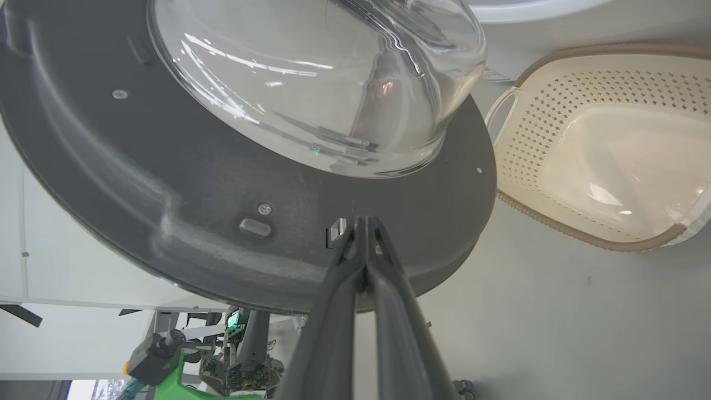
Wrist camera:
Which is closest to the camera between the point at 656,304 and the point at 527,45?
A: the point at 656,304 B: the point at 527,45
A
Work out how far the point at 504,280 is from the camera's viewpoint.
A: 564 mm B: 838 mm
A
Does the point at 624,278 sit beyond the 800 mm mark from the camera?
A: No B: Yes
A
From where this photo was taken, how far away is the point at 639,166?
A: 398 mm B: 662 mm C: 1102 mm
A
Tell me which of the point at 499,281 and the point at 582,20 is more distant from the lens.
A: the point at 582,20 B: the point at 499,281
B
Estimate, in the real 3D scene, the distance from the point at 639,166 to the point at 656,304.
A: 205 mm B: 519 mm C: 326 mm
A
